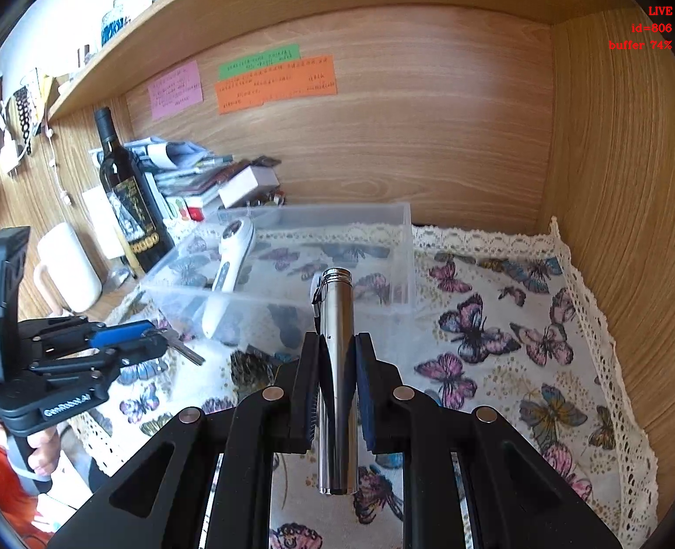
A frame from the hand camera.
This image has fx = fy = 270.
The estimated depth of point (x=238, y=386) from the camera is 21 centimeters.
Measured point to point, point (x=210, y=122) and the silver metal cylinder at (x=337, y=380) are 48 centimeters apart.
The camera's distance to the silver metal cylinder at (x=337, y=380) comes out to 10 centimeters.
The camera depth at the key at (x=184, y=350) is 16 centimeters.
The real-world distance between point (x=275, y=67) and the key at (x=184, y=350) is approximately 39 centimeters.
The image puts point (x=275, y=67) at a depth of 31 centimeters.
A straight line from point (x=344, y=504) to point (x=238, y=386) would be 13 centimeters long.
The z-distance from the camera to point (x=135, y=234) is 33 centimeters.
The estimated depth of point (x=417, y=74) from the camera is 28 centimeters.
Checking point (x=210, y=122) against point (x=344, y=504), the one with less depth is point (x=344, y=504).
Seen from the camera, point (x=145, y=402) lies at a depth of 19 centimeters.
